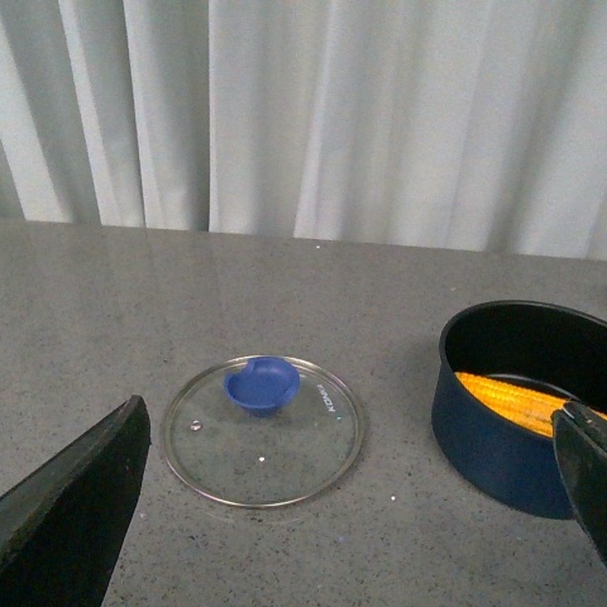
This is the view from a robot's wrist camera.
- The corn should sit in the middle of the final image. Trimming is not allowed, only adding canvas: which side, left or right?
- right
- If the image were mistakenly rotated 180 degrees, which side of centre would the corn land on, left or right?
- left
